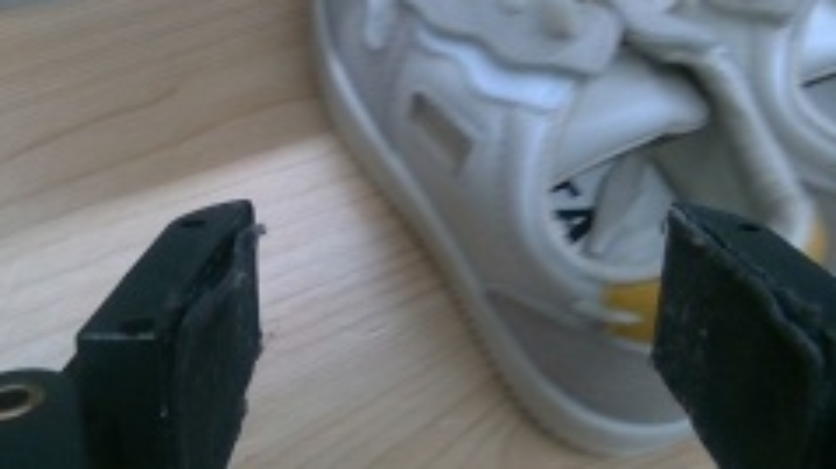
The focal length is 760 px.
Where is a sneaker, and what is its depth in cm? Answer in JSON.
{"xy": [540, 106], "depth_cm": 14.8}
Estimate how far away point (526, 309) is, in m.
0.154
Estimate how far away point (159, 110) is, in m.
0.209
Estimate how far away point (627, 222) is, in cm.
18.0
